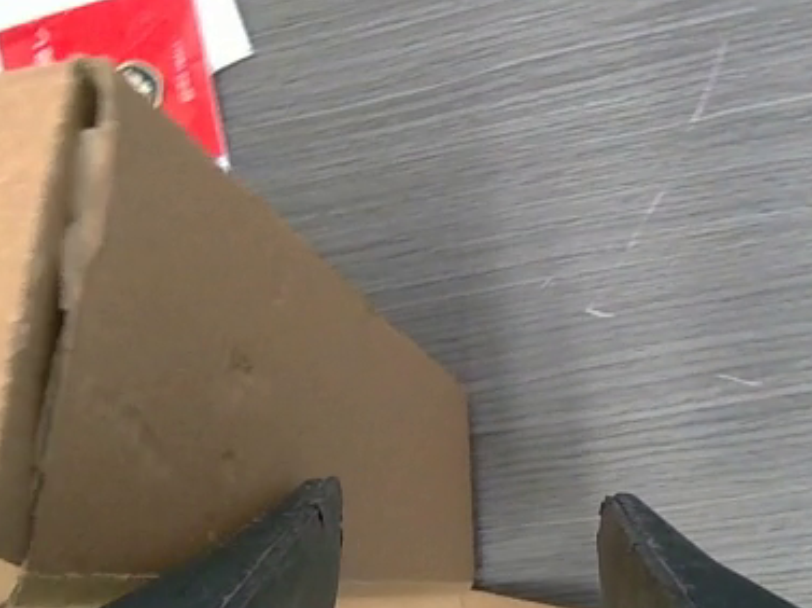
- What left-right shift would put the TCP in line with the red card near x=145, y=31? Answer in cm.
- Left by 11.9 centimetres.
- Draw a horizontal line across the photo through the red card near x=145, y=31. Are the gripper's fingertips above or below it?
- Below.
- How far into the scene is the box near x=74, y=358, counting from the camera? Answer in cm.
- Approx. 10.0 centimetres.
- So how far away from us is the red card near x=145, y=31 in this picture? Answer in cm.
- Approx. 30.0 centimetres.
